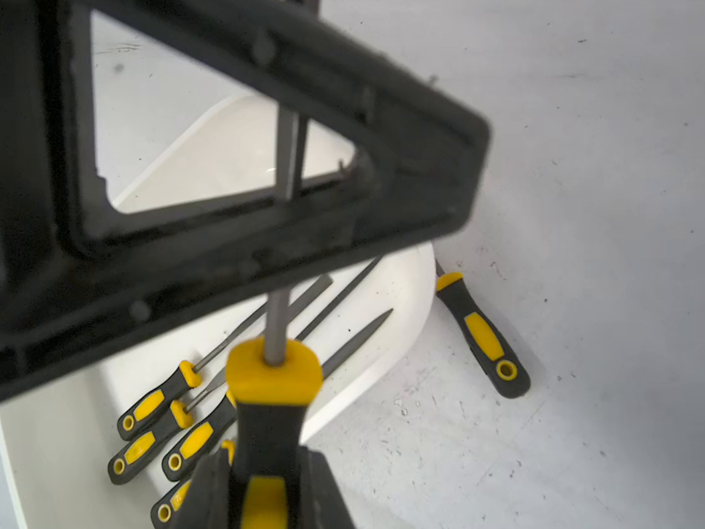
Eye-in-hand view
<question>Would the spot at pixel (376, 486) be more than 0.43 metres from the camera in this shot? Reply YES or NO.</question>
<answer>NO</answer>
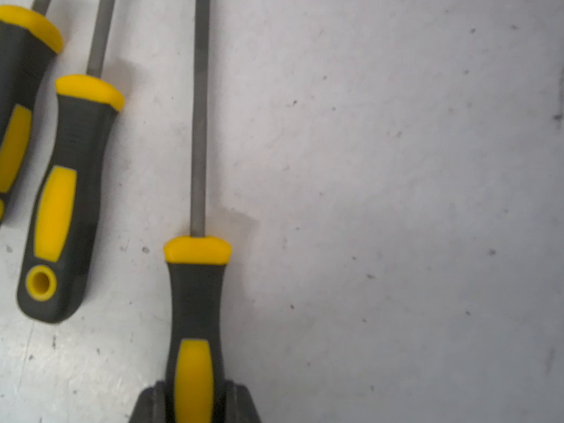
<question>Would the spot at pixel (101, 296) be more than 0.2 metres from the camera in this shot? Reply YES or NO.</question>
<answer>NO</answer>
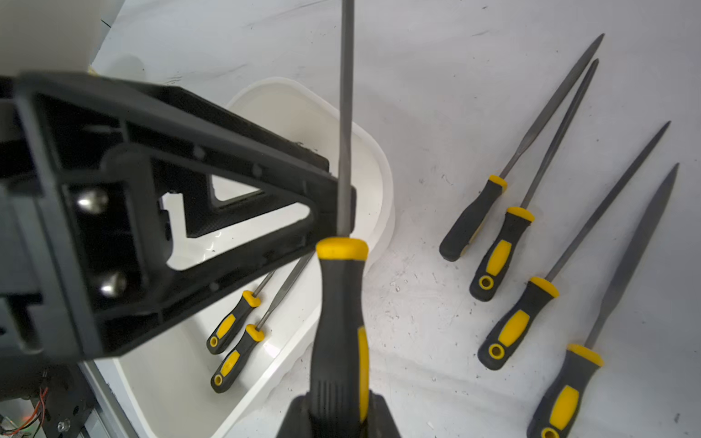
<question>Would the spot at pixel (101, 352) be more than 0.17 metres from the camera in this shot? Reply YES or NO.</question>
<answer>NO</answer>
